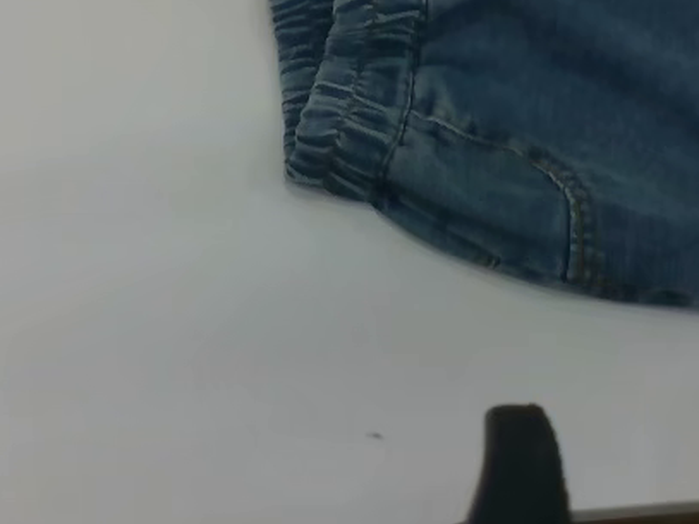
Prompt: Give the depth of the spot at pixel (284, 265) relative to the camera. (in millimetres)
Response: 448 millimetres.

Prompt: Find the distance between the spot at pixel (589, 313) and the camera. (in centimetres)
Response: About 43.2 centimetres.

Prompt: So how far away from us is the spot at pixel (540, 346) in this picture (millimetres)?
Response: 425 millimetres or so.

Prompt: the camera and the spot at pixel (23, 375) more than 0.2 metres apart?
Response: yes

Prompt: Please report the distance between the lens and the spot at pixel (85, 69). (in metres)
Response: Roughly 0.507 metres from the viewpoint.

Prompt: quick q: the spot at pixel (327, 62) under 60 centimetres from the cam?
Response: yes

